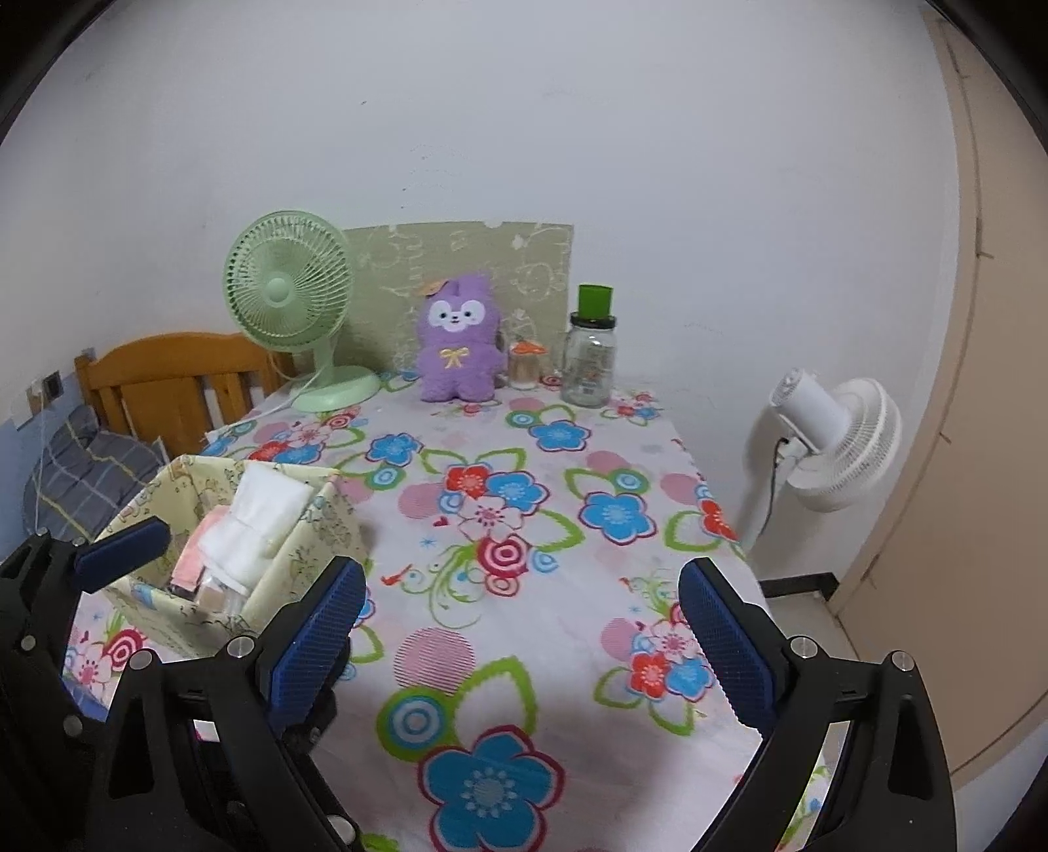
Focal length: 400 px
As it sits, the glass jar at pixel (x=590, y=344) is 14 centimetres tall.
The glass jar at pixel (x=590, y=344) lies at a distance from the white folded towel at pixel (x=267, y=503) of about 50 centimetres.
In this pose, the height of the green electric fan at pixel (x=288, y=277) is 31 centimetres.
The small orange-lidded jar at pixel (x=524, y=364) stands 8 centimetres high.
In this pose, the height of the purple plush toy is 17 centimetres.
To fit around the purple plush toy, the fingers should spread 13 centimetres.
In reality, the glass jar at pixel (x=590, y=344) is 8 centimetres wide.
